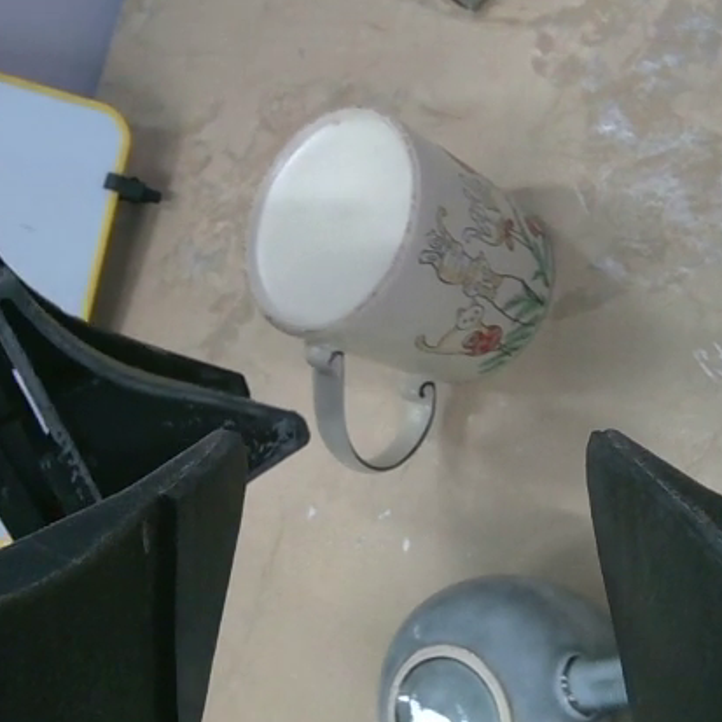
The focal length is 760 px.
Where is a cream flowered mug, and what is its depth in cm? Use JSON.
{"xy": [401, 259], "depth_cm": 28.9}
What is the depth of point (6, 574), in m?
0.079
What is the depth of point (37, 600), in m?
0.070
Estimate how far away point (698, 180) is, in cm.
33.6
